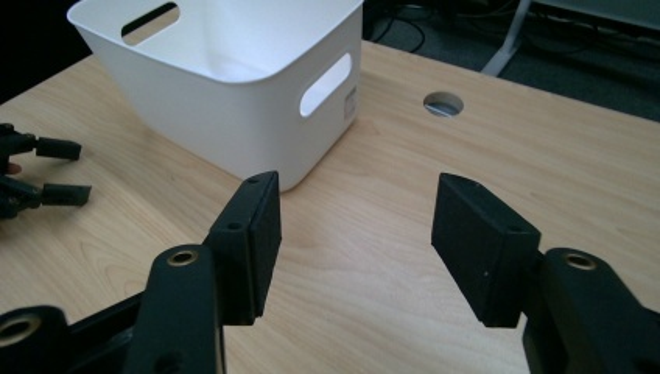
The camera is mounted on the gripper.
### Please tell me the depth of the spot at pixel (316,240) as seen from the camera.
0.32 m

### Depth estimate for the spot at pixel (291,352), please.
0.27 m

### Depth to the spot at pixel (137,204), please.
0.36 m

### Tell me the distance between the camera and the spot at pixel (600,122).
0.39 m

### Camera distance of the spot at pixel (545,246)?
0.31 m

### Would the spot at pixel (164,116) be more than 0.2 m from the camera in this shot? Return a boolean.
True

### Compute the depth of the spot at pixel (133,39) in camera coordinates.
0.58 m

